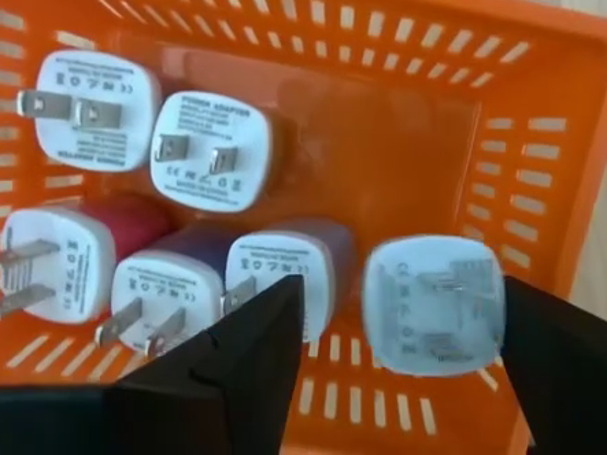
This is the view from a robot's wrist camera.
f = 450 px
The orange basket seen at x=572, y=44 lies roughly 0.07 meters from the fingertips.
